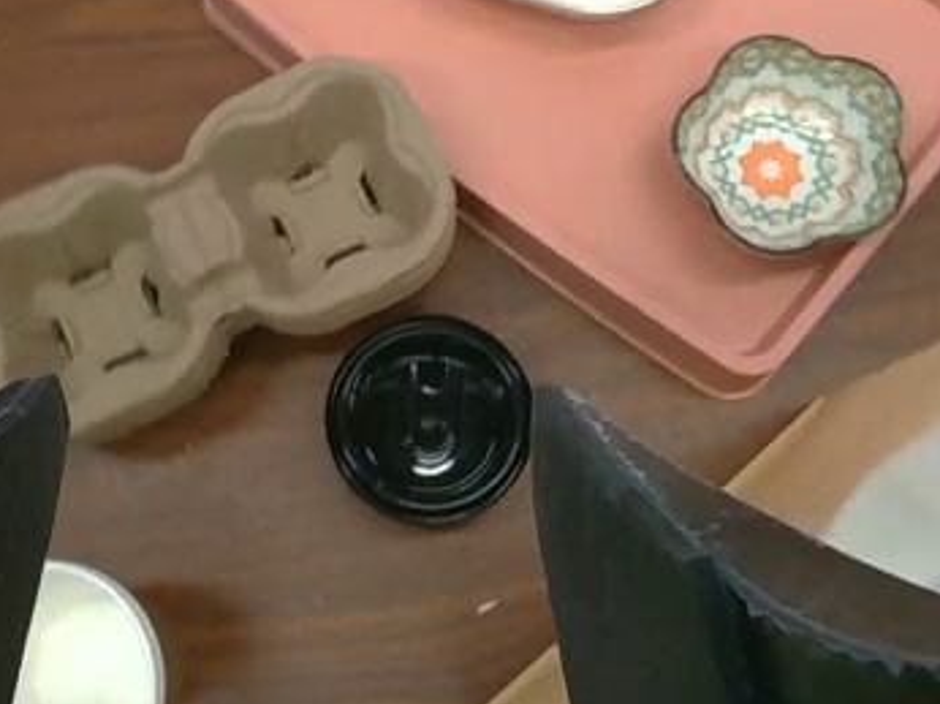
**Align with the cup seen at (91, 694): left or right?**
Left

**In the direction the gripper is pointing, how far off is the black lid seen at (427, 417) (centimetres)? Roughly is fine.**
17 cm

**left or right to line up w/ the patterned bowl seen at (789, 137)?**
Right

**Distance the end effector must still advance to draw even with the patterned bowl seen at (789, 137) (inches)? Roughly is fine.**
11 in

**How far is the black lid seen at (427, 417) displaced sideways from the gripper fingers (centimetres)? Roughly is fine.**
4 cm right

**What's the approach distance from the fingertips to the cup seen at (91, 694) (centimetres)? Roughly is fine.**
4 cm

